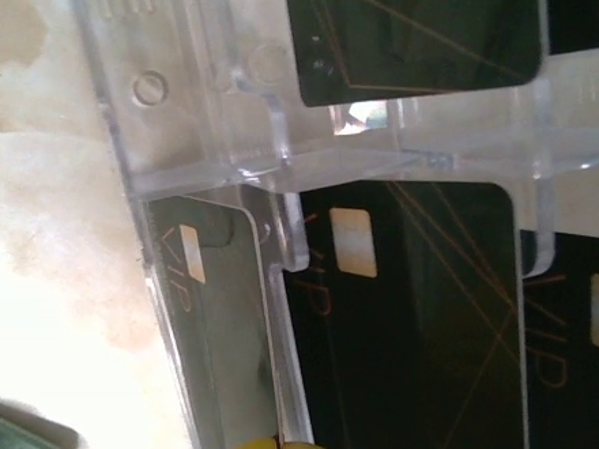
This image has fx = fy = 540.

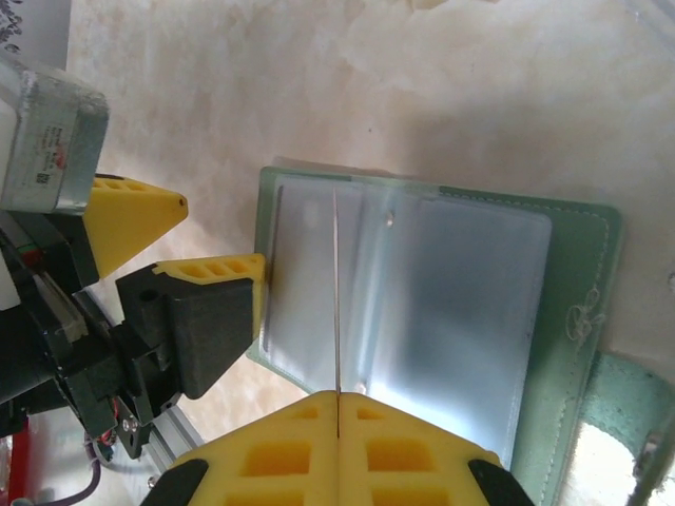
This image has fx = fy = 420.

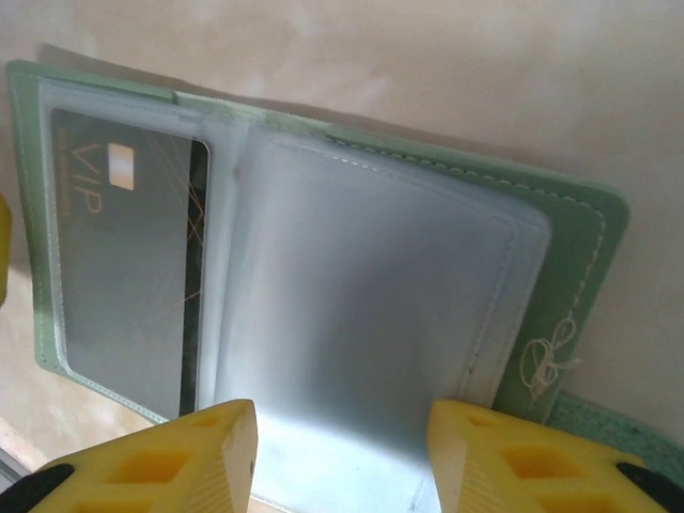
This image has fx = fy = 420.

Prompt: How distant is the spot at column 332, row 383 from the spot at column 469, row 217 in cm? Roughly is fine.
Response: The distance is about 5 cm.

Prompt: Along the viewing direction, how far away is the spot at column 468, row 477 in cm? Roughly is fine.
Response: Close to 7 cm.

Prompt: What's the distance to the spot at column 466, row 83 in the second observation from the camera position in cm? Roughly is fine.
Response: It's roughly 14 cm from the lens.

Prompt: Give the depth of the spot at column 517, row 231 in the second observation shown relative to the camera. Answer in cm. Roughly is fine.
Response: The spot at column 517, row 231 in the second observation shown sits about 13 cm away.

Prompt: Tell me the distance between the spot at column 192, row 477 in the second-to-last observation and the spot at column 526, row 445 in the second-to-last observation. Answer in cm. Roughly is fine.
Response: Just about 11 cm.

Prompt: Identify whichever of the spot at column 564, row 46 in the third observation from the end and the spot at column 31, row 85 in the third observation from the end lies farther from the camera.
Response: It would be the spot at column 31, row 85 in the third observation from the end.

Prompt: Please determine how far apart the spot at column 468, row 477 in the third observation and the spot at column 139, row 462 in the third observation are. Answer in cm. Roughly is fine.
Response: About 6 cm, straight-line.

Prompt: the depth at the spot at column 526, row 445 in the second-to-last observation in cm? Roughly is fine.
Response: Its depth is about 13 cm.

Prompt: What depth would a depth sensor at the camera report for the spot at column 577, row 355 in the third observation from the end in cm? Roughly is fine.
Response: Close to 8 cm.

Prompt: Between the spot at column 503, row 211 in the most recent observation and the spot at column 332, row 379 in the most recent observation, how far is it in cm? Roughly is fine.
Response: Estimated: 6 cm.

